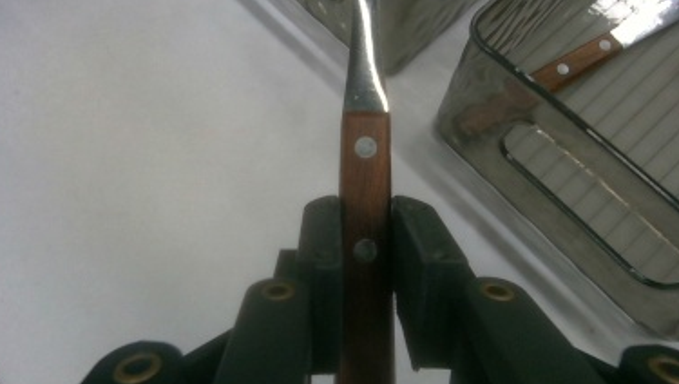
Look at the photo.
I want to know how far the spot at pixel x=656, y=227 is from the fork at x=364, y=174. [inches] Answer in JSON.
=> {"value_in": 4.4}
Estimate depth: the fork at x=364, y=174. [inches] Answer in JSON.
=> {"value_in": 3.5}
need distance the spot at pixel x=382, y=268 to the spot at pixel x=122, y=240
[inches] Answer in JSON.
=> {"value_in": 6.4}
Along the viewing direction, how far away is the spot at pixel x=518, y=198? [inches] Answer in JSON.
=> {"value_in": 7.4}
